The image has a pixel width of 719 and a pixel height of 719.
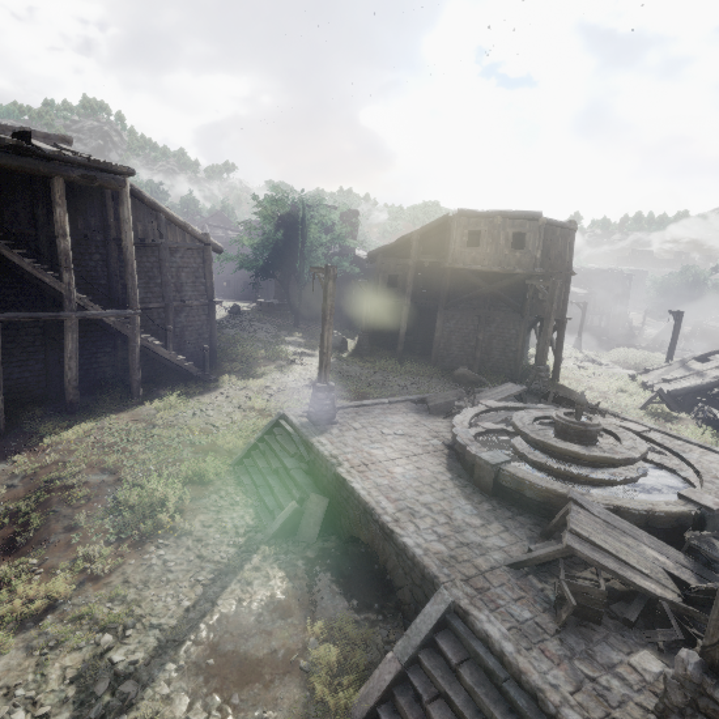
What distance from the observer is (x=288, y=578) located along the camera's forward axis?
8.82 meters

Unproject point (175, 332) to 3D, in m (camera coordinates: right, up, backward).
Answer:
(-9.27, 1.37, -20.80)

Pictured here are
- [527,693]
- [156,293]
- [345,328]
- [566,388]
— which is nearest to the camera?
[527,693]

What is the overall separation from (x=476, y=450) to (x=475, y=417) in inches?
107

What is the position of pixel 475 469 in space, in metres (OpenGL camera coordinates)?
(2.74, -2.61, -10.09)

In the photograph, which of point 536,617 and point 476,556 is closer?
point 536,617

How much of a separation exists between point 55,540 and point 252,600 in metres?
5.02

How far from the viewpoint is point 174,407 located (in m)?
17.1

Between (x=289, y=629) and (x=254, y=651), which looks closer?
(x=254, y=651)

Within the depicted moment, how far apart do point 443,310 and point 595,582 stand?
20820 millimetres

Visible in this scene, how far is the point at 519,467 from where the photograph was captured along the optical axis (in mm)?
10146

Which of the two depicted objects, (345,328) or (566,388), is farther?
(345,328)

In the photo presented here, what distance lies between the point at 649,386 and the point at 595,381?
290 cm

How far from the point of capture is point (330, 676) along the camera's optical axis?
6864mm

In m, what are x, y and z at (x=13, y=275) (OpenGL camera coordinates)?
(-12.94, 3.17, -15.20)

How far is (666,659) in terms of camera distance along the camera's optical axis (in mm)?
6038

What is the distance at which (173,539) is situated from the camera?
9622 mm

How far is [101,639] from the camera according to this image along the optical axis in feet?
23.2

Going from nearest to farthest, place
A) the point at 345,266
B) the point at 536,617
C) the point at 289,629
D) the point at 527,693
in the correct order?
1. the point at 527,693
2. the point at 536,617
3. the point at 289,629
4. the point at 345,266

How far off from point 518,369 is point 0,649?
82.8 feet

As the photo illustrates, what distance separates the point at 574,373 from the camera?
29.2 metres

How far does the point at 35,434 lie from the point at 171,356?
230 inches

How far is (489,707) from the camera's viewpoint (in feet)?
18.1
